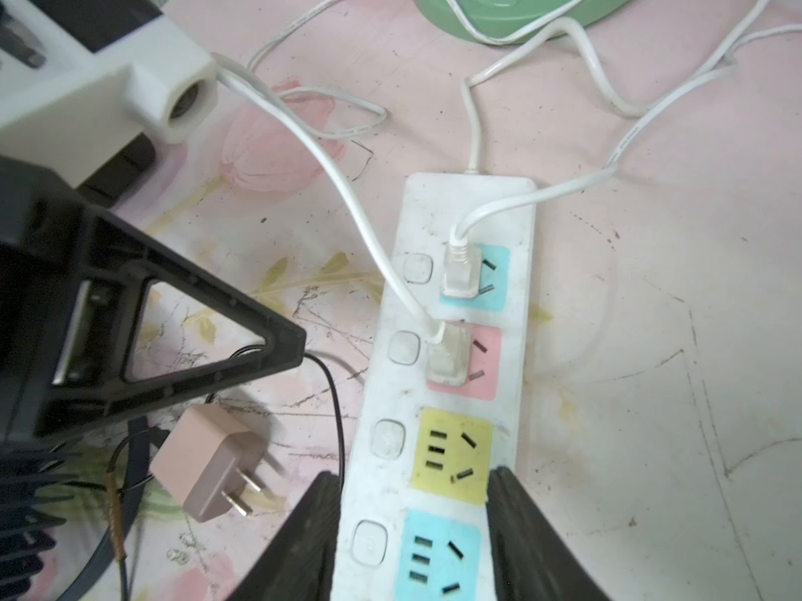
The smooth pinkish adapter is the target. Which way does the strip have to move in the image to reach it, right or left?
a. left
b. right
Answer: a. left
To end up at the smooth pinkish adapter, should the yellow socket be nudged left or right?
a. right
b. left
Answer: b. left
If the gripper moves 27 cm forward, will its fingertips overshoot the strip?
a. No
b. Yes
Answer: b. Yes
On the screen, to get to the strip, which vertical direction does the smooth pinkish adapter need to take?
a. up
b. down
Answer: a. up
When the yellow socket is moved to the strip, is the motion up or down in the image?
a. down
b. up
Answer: b. up
